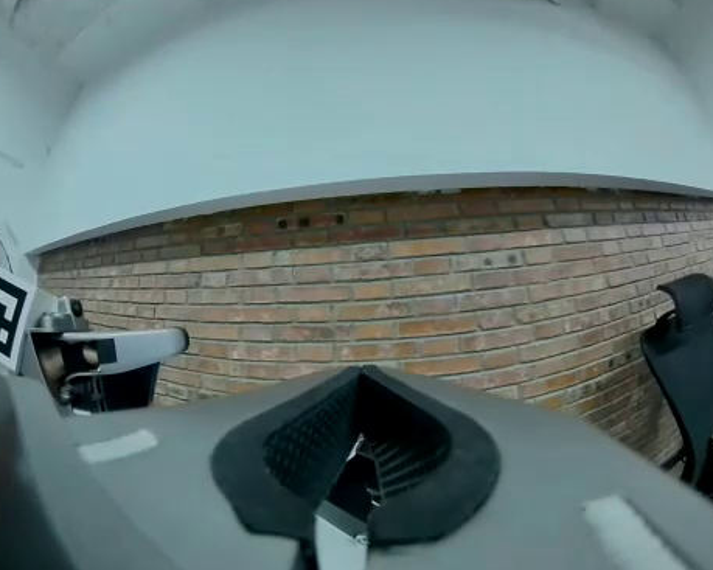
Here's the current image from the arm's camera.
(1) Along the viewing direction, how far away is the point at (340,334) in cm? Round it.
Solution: About 70 centimeters.
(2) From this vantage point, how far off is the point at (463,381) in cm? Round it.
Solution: About 65 centimeters.
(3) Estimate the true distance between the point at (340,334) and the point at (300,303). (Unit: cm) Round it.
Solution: About 16 centimeters.
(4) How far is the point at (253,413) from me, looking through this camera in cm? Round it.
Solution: About 7 centimeters.
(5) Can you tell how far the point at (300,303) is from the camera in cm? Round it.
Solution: About 72 centimeters.
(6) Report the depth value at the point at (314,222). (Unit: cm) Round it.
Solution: About 73 centimeters.
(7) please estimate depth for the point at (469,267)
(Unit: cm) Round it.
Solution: About 67 centimeters.
